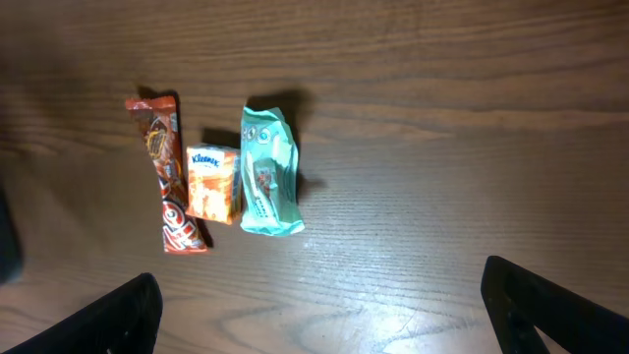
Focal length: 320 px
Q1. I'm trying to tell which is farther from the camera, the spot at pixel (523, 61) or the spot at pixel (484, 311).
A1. spot at pixel (484, 311)

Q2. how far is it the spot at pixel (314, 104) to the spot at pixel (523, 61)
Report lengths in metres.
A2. 0.173

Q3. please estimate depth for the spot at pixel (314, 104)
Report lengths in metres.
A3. 0.297

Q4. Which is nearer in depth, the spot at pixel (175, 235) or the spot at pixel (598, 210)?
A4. spot at pixel (598, 210)

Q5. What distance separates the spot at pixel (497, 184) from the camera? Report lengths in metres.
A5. 0.274

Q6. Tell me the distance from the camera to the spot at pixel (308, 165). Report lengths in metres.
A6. 0.312

